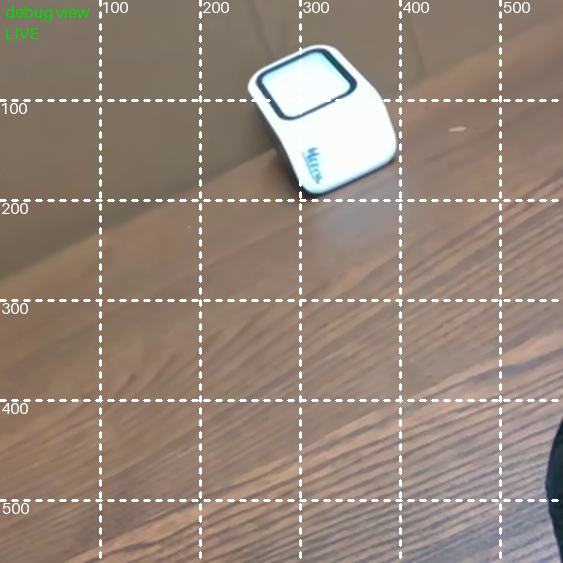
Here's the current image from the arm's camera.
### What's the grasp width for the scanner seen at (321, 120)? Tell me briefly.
3.7 inches wide.

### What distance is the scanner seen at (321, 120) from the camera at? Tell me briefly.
Around 19.1 inches.

